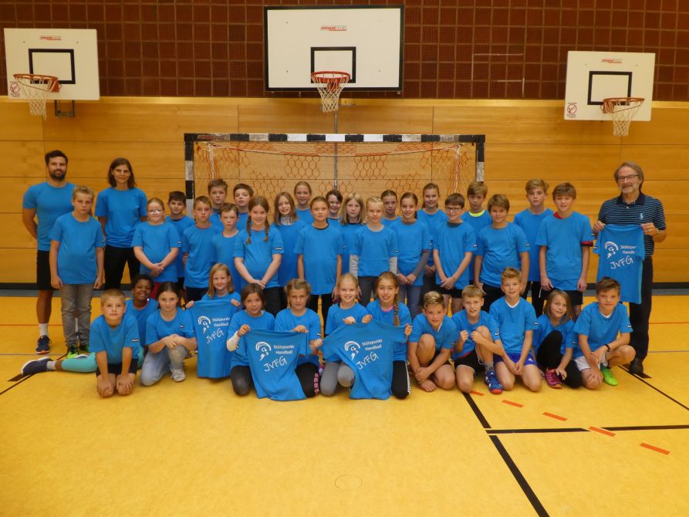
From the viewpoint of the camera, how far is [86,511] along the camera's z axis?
2824 mm

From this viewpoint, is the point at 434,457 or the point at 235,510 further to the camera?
the point at 434,457

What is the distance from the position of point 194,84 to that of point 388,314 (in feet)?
19.6

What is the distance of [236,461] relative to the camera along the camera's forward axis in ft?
11.0

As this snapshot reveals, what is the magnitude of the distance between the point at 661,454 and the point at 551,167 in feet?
20.4

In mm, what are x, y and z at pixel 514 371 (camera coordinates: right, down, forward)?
(1522, 1014, 4570)

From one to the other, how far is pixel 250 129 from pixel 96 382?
518 cm

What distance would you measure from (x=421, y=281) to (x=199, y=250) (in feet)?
7.83

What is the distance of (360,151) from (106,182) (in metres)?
4.35

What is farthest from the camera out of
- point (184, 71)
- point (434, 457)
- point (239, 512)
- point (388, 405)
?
point (184, 71)

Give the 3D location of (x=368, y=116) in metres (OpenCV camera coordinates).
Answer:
(0.40, -2.38, 8.53)

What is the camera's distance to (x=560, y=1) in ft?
27.9

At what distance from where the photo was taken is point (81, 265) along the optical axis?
17.0ft

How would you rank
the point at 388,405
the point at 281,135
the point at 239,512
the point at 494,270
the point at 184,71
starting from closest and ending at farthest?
the point at 239,512
the point at 388,405
the point at 494,270
the point at 281,135
the point at 184,71

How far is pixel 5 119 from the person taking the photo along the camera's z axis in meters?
8.48

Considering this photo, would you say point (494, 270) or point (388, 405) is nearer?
point (388, 405)

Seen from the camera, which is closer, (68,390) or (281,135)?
(68,390)

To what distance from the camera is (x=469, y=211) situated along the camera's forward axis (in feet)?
19.0

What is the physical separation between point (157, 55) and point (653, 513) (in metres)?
8.84

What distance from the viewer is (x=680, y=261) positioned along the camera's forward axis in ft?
30.2

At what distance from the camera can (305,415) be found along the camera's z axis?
160 inches

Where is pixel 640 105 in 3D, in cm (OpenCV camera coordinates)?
(472, -245, 814)

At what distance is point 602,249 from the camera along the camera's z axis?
5.09 metres
